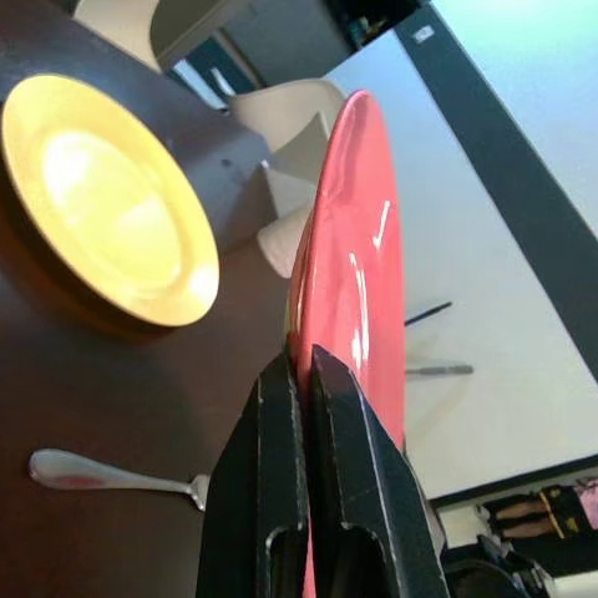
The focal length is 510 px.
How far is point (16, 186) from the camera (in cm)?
29.4
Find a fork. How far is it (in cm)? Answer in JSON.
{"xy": [116, 475], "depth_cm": 28.0}
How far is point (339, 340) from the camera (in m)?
0.197
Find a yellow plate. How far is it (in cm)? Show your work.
Location: (107, 199)
Opposite edges: (20, 84), (200, 318)
Apparent size = √((200 - 20)² + (318 - 84)²) = 295 px
Real size ≈ 20.7 cm
Distance = focal length × real size / apparent size = 510 × 20.7 / 295 = 35.8 cm
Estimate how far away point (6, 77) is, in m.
0.352
